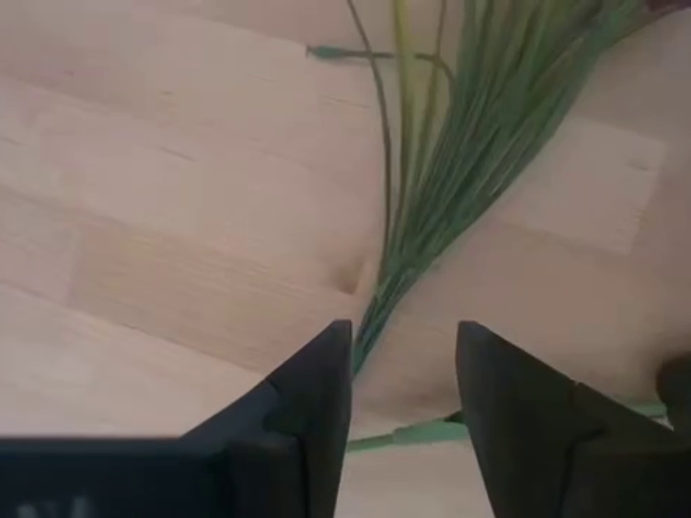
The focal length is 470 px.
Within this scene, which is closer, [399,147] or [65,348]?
[399,147]

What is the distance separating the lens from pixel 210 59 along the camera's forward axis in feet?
0.658

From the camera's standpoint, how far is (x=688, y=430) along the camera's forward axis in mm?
167

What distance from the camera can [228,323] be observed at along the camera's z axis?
0.697ft

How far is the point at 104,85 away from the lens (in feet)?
0.691

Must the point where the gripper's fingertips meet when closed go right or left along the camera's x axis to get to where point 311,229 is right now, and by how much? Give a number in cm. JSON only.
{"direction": "left", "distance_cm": 2.8}

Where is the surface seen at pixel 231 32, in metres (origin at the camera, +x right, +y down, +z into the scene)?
(-0.048, -0.096, 0.198)

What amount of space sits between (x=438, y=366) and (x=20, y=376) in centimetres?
20.6

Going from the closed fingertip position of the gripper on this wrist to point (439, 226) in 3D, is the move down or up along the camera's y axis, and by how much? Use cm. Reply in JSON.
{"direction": "up", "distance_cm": 3.1}

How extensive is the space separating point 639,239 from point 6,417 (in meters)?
0.308

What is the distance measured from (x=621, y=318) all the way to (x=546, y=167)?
0.068 meters

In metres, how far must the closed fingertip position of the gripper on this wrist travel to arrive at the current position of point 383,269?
0.089

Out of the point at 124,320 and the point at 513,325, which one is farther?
the point at 124,320

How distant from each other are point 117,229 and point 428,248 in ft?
0.468

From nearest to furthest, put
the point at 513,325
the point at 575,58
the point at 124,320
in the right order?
the point at 575,58, the point at 513,325, the point at 124,320

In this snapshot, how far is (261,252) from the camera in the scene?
0.206 m

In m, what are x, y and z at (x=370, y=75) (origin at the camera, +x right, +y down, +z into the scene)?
(0.011, -0.075, 0.189)

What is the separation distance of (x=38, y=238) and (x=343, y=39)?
17.1cm

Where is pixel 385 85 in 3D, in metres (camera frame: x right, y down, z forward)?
(0.016, -0.071, 0.188)

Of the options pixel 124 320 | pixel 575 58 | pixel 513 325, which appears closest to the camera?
pixel 575 58

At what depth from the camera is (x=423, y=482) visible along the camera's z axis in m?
0.204

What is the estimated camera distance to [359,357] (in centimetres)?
20.0

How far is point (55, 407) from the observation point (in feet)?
0.768

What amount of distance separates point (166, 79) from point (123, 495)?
204mm

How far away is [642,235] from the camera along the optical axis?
17.7 cm

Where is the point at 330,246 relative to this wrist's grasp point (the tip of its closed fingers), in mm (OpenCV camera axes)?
(-20, -23, 91)

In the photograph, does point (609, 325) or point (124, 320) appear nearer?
point (609, 325)
